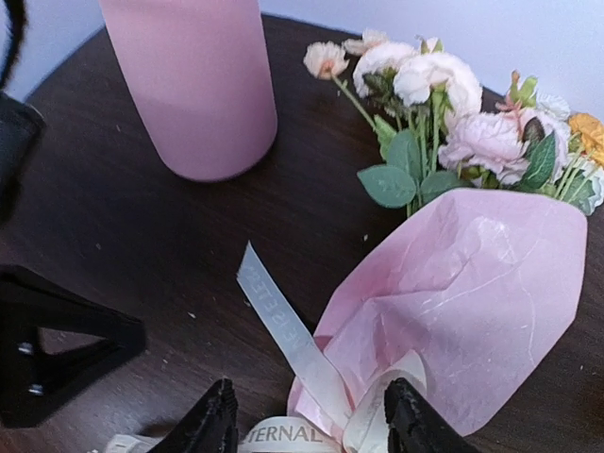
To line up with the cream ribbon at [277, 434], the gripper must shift left.
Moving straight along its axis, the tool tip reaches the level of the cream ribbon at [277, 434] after 0.039 m.
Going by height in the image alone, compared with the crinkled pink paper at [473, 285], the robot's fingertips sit lower.
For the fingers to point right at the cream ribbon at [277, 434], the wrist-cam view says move down.
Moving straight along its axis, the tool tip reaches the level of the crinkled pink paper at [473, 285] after 0.061 m.
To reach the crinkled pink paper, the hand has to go right.
